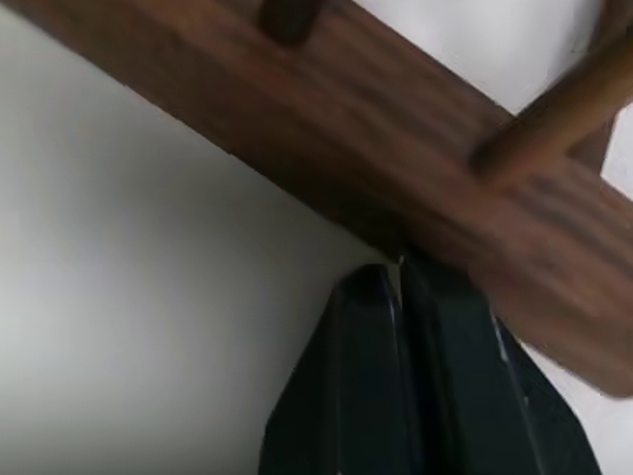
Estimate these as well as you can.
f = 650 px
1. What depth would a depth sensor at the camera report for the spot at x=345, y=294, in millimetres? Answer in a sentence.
The range from the camera to the spot at x=345, y=294 is 75 mm.
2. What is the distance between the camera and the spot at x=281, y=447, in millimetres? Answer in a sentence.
The photo places the spot at x=281, y=447 at a depth of 62 mm.
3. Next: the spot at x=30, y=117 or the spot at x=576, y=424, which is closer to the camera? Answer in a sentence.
Checking the spot at x=30, y=117 against the spot at x=576, y=424, the one with less depth is the spot at x=576, y=424.
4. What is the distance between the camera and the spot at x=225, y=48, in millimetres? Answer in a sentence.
Along the camera's viewing axis, the spot at x=225, y=48 is 83 mm out.
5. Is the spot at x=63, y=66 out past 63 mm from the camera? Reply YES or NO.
YES
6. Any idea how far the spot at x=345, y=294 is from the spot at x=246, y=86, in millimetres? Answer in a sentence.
The spot at x=345, y=294 and the spot at x=246, y=86 are 30 mm apart.
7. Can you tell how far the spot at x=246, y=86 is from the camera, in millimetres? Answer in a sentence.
The spot at x=246, y=86 lies at roughly 84 mm from the camera.
